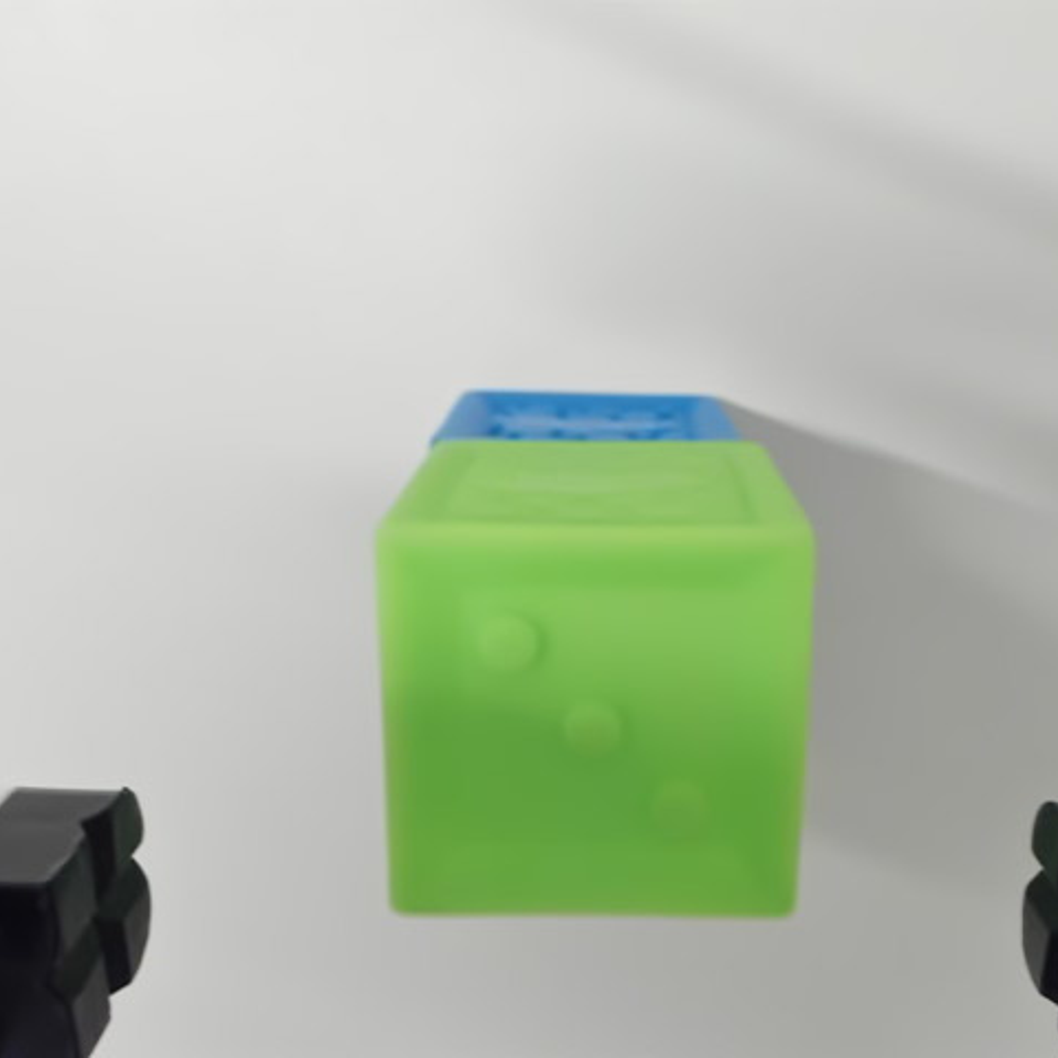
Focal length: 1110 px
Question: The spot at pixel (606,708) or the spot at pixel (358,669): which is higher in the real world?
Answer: The spot at pixel (606,708)

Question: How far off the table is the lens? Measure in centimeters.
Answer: About 22.9cm

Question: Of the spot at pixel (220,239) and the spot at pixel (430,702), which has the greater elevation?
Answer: The spot at pixel (430,702)

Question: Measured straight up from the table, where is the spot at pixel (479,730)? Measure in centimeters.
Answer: About 10.3cm

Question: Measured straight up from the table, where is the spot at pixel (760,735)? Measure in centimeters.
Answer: About 10.3cm

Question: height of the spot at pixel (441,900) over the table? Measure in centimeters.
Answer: About 10.3cm

